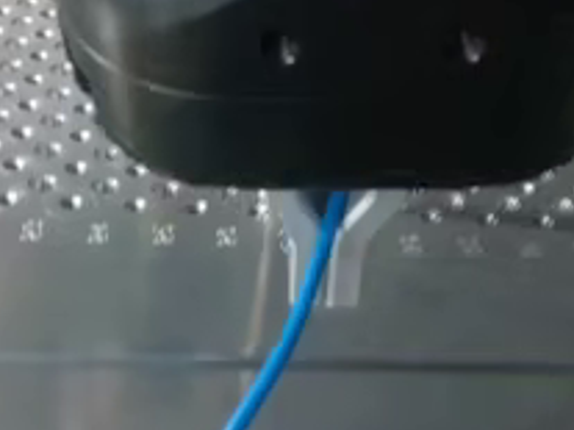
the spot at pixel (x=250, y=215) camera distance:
27.5 cm
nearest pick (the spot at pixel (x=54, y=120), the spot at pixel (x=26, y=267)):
the spot at pixel (x=26, y=267)
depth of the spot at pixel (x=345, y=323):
23.9 cm
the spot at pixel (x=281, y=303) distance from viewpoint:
24.2 cm
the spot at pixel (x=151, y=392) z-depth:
20.8 cm
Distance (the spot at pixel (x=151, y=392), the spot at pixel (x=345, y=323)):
6.1 cm
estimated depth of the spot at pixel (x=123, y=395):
20.6 cm
